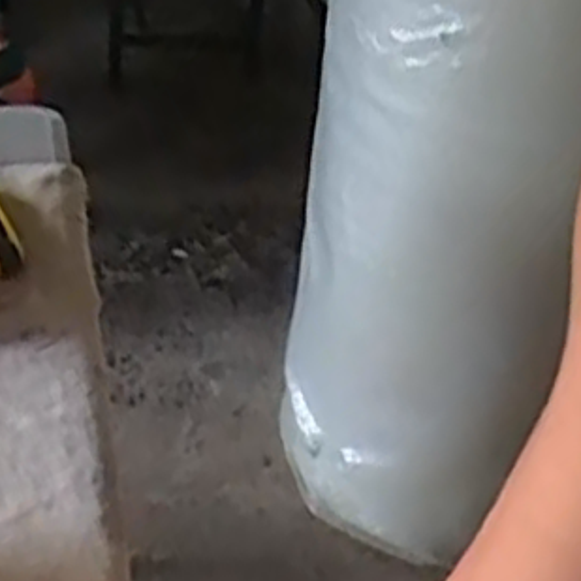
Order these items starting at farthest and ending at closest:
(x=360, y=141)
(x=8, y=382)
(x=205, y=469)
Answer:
(x=205, y=469)
(x=360, y=141)
(x=8, y=382)

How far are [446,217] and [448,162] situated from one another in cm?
7.4

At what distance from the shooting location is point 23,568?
78.0 centimetres

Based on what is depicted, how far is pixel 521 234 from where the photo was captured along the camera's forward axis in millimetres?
1452

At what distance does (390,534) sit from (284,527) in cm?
17.9

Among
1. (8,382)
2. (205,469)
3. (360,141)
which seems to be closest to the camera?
(8,382)

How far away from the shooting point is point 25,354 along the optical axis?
0.957 meters

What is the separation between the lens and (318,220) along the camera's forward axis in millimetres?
1647

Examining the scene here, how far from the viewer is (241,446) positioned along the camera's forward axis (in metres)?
2.011

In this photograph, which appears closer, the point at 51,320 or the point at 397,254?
the point at 51,320

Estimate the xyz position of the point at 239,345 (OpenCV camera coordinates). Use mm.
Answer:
(-95, 103, 2190)

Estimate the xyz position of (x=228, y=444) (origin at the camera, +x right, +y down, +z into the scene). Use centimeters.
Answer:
(-10.7, 26.7, 200.9)

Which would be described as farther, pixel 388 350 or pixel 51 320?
pixel 388 350

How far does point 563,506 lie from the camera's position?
1.220 ft

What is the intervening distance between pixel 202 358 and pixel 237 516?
370 mm

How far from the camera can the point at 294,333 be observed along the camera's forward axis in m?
1.807

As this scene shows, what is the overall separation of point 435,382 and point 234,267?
34.45 inches

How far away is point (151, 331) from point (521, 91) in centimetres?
105.7

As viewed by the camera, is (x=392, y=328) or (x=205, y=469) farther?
(x=205, y=469)

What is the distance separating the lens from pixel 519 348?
1479mm

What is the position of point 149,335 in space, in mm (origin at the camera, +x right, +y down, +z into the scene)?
(-267, 86, 2210)

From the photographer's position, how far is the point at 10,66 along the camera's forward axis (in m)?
2.116

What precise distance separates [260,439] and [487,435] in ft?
1.887
